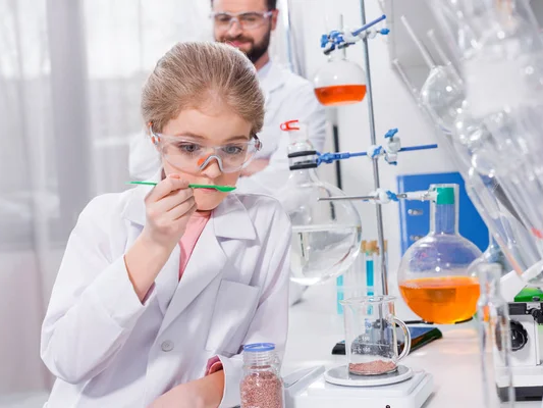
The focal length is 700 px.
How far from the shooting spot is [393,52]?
2.10m

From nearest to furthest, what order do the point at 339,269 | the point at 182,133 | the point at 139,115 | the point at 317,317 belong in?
1. the point at 182,133
2. the point at 339,269
3. the point at 317,317
4. the point at 139,115

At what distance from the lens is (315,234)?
160cm

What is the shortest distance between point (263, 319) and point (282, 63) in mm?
2362

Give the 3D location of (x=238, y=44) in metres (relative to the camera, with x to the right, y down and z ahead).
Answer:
(-0.13, -0.62, 2.72)

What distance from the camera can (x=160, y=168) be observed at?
1342mm

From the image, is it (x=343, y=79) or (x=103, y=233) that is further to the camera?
(x=343, y=79)

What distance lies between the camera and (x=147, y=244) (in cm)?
113

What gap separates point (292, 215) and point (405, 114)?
1.22m

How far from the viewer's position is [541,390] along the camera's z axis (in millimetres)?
997

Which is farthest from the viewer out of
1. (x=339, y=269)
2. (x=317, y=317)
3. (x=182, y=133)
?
(x=317, y=317)

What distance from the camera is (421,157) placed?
266 centimetres

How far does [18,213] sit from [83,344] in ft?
3.81

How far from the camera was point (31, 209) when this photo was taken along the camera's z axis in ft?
7.18

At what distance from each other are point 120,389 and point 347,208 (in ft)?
2.15

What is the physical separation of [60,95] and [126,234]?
116 centimetres

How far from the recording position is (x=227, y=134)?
3.88 feet

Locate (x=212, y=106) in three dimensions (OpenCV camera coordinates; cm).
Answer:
(-10, -17, 121)

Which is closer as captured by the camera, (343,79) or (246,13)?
(343,79)

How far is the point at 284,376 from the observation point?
3.86 ft

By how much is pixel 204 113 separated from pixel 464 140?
620 mm

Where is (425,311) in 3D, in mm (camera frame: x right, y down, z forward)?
(295, 206, 1330)

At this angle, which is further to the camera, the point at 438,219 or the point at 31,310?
the point at 31,310
